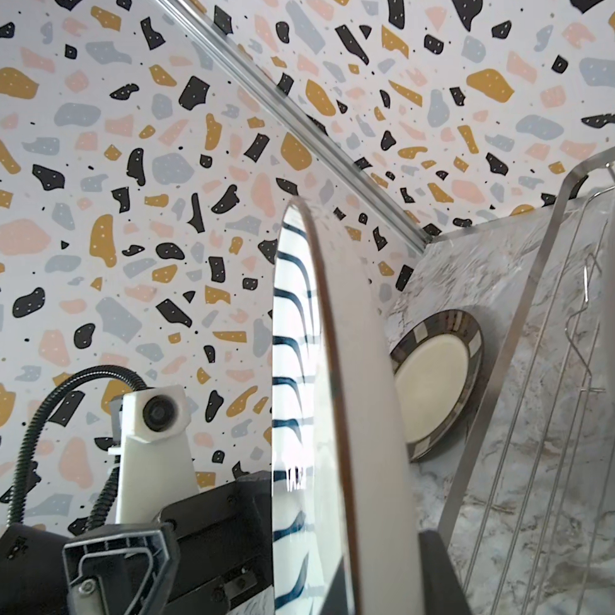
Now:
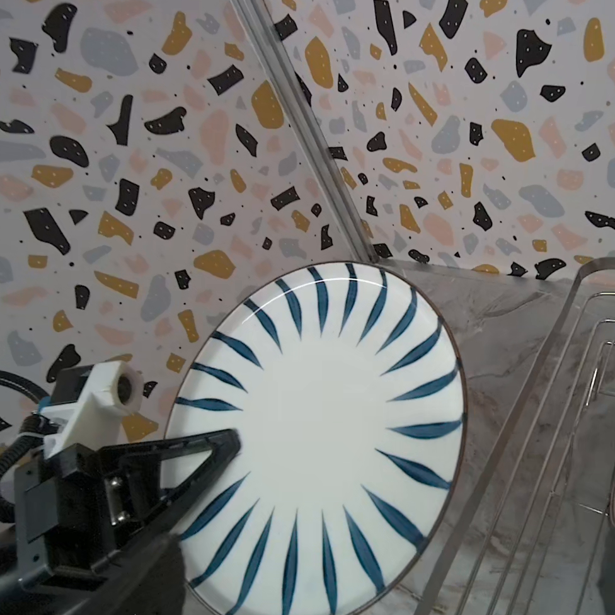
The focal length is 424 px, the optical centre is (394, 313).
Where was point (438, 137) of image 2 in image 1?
[430, 113]
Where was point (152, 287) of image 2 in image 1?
[255, 329]
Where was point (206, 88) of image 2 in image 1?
[245, 161]
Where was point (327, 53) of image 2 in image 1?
[322, 88]
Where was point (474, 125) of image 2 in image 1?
[453, 90]
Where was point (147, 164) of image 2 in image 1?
[223, 239]
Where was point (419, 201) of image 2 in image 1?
[440, 174]
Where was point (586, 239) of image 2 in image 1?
[595, 143]
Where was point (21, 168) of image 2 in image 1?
[145, 277]
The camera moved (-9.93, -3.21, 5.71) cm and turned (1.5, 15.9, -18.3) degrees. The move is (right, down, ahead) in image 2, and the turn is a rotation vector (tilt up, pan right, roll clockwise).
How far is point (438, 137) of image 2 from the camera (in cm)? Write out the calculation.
In image 1: (430, 113)
Lens distortion: small, but non-square pixels can throw off triangulation
Depth by eye ≈ 58.5 cm
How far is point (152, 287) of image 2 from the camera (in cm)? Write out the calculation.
In image 1: (255, 329)
Lens distortion: small
Without the rotation = (255, 329) rotated by (-1.5, -15.9, 18.3) degrees = (110, 272)
Disparity in x = 110 − 152 = -42 px
Pixels from centre = 110 − 394 = -284 px
Depth = (focal length × move right − pixels from centre × move ahead) ÷ disparity = (424 × (-9.93) − (-284) × 5.71) ÷ (-42) = (-4210.32 − (-1621.64)) ÷ (-42) = -2588.68 ÷ (-42) = 61.6 cm
